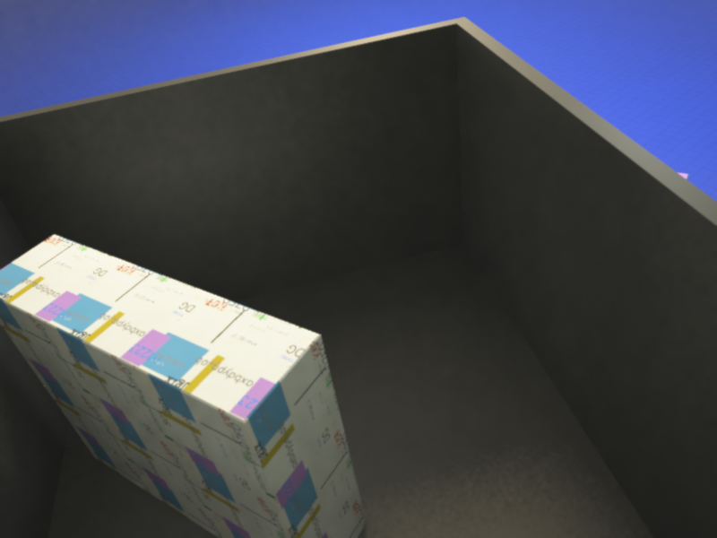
Prompt: Who is nearer to the camera, the box at 186,393 or the surface at 174,473?
Response: the box at 186,393

Prompt: How far is the surface at 338,497 from where the picture was taken?
Response: 34.6 centimeters

Prompt: The surface at 313,480 is how far from the camera?
Response: 31.5 centimeters

Prompt: Find the depth of the surface at 61,487.
Response: 44.6 centimeters

Prompt: Could you estimate how far the surface at 158,403 is from the camera?
Response: 29.6 centimeters

Prompt: closest to cam between the surface at 429,370 and the surface at 536,59?
Response: the surface at 429,370

Prompt: I'd like to know the distance between the surface at 174,473 and the box at 186,393.
Response: 12.1 centimeters

